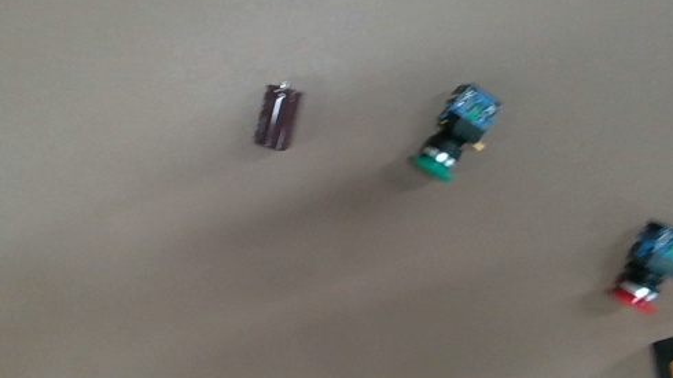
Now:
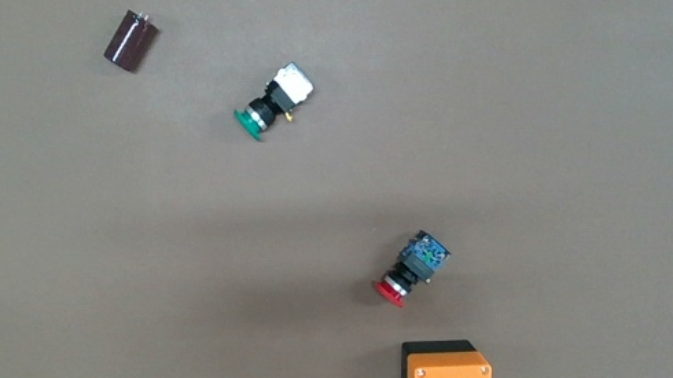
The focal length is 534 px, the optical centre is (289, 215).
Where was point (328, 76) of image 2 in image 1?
[508, 83]
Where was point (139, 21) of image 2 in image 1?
[283, 94]
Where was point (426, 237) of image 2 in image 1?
[664, 229]
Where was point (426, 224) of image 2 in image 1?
[655, 210]
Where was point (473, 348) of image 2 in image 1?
out of view
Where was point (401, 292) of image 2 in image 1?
[648, 296]
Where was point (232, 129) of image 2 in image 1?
[413, 177]
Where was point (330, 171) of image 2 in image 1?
[530, 187]
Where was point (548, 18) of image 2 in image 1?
out of view
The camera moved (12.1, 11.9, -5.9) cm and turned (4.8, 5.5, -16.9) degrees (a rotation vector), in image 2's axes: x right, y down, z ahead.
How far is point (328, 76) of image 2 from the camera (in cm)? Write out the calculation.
Same point in image 1: (508, 83)
Lens distortion: small
With the camera's turn undone = (508, 83) rotated by (-4.8, -5.5, 16.9) degrees = (469, 191)
Disparity in x = 469 - 328 = 141 px
Pixels from centre = 469 - 289 = 180 px
Depth = (focal length * move right - pixels from centre * move ahead) / disparity = (534 * 12.1 - 180 * (-5.9)) / 141 = (6461.4 - (-1062)) / 141 = 7523.4 / 141 = 53.4 cm
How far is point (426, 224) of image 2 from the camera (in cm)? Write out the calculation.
Same point in image 1: (655, 210)
Lens distortion: small
With the camera's turn undone = (655, 210) rotated by (-4.8, -5.5, 16.9) degrees = (568, 348)
Disparity in x = 568 - 426 = 142 px
Pixels from centre = 568 - 289 = 279 px
Depth = (focal length * move right - pixels from centre * move ahead) / disparity = (534 * 12.1 - 279 * (-5.9)) / 142 = (6461.4 - (-1646.1)) / 142 = 8107.5 / 142 = 57.1 cm
